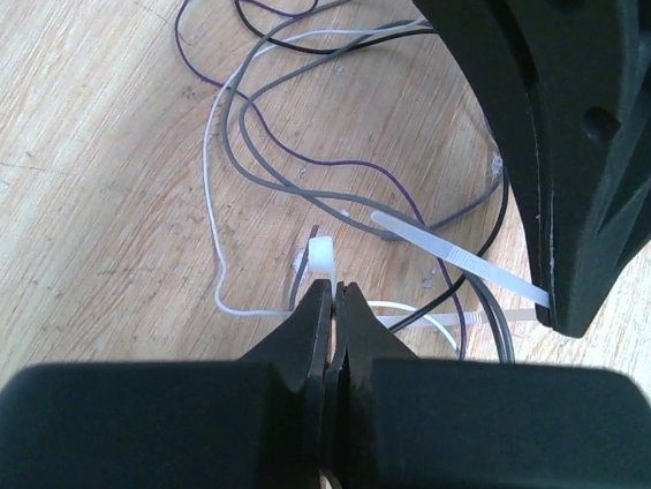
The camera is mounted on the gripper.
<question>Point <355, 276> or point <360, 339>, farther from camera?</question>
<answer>That would be point <355, 276>.</answer>
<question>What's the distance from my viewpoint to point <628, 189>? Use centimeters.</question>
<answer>It's about 12.8 centimeters away.</answer>
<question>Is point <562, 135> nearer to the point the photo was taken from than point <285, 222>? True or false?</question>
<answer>True</answer>
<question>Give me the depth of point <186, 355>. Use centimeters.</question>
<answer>Roughly 22.1 centimeters from the viewpoint.</answer>
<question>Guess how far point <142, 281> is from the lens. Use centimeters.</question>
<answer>Approximately 23.6 centimeters.</answer>
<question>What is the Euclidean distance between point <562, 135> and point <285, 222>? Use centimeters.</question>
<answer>Approximately 15.1 centimeters.</answer>
